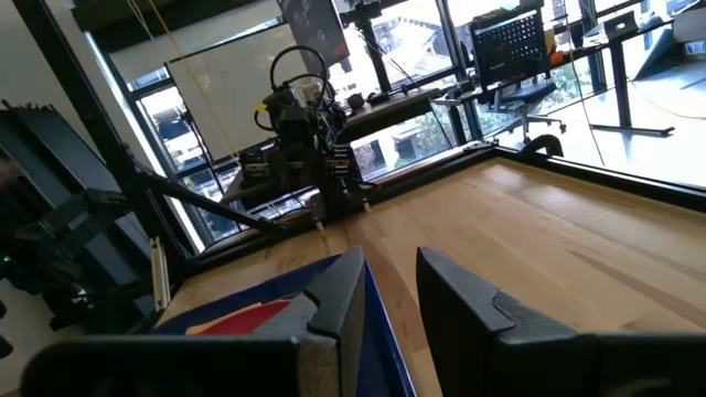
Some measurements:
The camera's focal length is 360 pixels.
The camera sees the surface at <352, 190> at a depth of 0.812m.
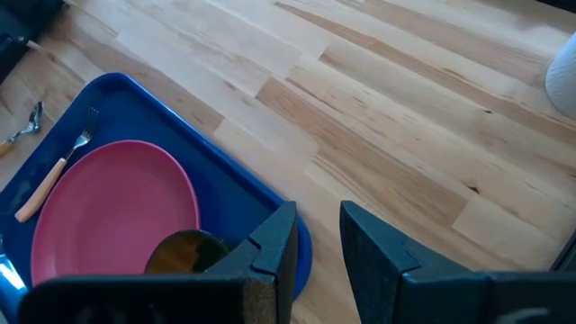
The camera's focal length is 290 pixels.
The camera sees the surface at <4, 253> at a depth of 0.462m.
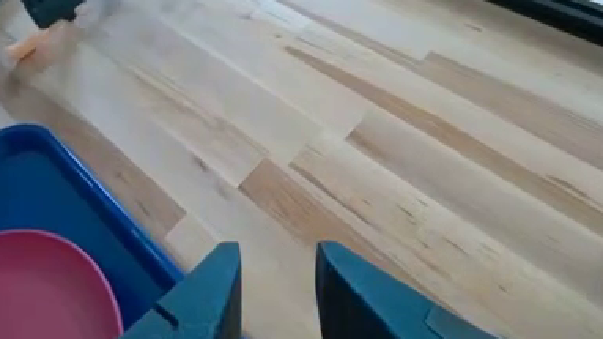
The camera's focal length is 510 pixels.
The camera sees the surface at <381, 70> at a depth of 0.473m.
